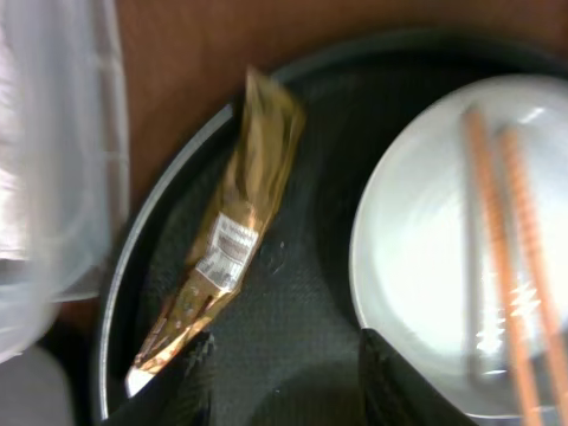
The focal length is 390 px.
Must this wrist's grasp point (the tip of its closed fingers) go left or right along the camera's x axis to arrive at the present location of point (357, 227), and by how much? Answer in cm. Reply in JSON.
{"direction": "right", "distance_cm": 3.9}

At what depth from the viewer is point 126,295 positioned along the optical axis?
19.2 cm

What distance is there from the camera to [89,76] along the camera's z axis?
0.194 meters

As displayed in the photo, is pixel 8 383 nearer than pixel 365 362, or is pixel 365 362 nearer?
pixel 365 362

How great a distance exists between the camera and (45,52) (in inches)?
7.43

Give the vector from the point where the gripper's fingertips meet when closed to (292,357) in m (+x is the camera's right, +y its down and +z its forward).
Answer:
(0.004, 0.048, 0.123)

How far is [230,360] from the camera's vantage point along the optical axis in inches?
8.40

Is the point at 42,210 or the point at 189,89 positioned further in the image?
the point at 189,89

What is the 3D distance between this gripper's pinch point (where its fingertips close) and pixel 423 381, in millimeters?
37

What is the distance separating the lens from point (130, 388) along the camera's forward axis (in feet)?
0.621

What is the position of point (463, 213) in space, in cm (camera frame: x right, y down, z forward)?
(10.5, 0.0, 22.3)

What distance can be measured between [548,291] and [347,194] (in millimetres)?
140

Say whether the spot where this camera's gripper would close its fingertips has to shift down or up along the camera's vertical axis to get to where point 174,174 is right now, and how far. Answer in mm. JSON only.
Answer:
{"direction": "up", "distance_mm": 53}

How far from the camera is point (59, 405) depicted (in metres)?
0.201

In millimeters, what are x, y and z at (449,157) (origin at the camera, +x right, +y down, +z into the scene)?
(95, -32, 219)

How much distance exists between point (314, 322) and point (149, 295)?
0.091 metres

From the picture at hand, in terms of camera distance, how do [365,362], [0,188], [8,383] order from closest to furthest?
[365,362], [0,188], [8,383]

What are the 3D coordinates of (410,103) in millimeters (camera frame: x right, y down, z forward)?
(72, -63, 218)

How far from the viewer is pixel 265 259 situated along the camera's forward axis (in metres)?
0.213

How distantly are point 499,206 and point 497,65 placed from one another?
0.258 ft

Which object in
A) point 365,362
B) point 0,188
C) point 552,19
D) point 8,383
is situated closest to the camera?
point 365,362

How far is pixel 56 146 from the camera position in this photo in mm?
190

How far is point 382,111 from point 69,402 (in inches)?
9.08

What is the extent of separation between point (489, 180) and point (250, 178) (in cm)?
14.0

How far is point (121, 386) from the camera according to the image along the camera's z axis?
19.2 centimetres

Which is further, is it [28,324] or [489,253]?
[489,253]

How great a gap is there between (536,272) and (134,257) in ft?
0.738
